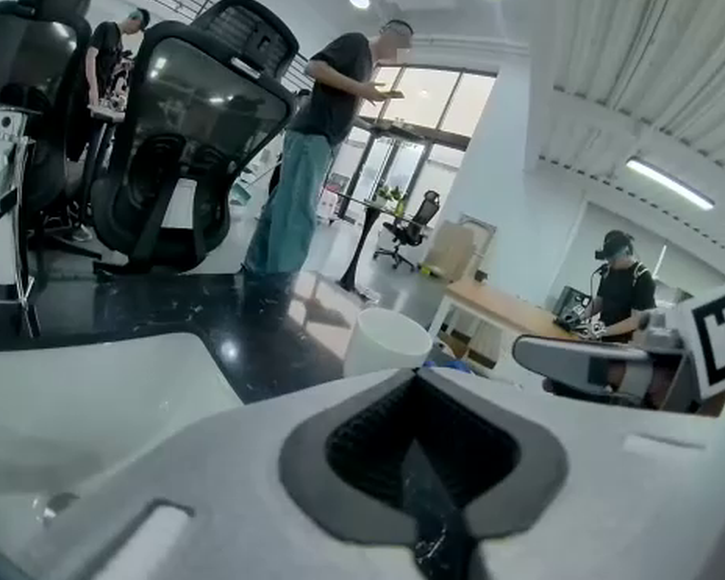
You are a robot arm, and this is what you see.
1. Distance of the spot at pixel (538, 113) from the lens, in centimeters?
Depth: 160.9 centimeters.
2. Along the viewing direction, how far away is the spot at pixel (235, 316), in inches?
It's about 11.8 inches away.
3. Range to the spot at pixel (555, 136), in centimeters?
That's 205.4 centimeters.
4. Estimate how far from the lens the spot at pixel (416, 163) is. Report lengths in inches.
Maybe 170.0 inches.
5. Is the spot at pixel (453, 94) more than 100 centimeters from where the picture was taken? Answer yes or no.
yes
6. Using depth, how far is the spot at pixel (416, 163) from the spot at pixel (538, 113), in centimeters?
Around 290.9 centimeters.
